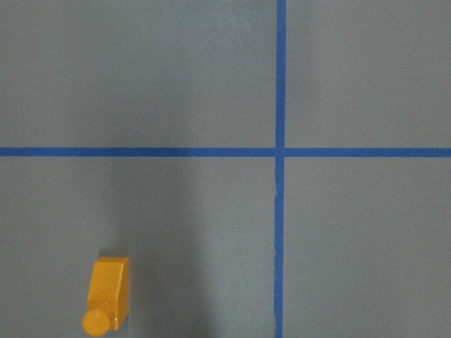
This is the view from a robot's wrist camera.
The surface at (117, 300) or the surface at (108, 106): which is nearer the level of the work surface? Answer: The surface at (108, 106) is lower.
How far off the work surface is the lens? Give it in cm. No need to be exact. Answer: It's 36 centimetres up.
